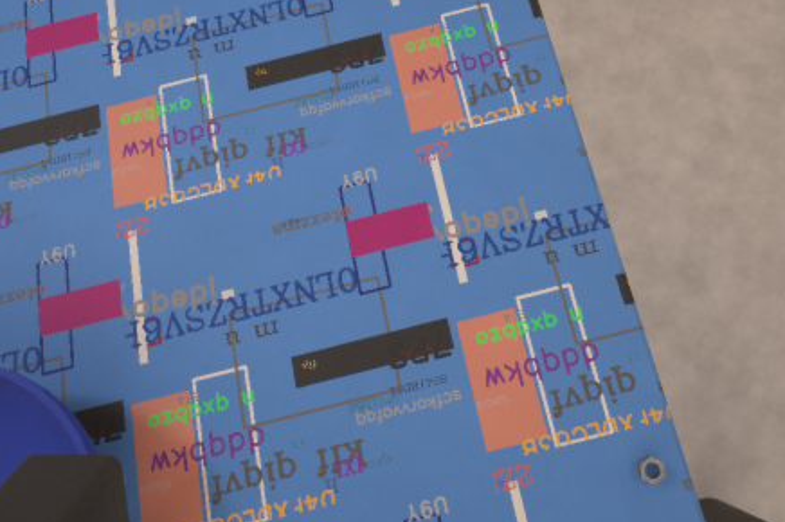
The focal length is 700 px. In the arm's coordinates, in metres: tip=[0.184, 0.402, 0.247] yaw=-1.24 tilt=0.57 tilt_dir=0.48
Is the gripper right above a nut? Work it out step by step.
Nut: pixel (659, 470)
Where the gripper would land: (522, 429)
Gap right in the picture ≈ 0.056 m
Gap up in the picture ≈ -0.015 m
Picture right, in the arm's axes = (cos(yaw), sin(yaw)) = (cos(-1.24), sin(-1.24)) = (0.325, -0.946)
Picture up, in the arm's axes = (-sin(yaw), cos(yaw)) = (0.946, 0.325)
Move = gap right * picture right + gap up * picture up = 0.056 * (0.325, -0.946) + (-0.015) * (0.946, 0.325) = (0.004, -0.058) m
Goal = tip + move = (0.184, 0.402) + (0.004, -0.058) = (0.188, 0.344) m
Length of the move = sqrt(0.004^2 + (-0.058)^2) = 0.058 m
Lined up (within 0.02 m)? 0.058 >= 0.02, so no
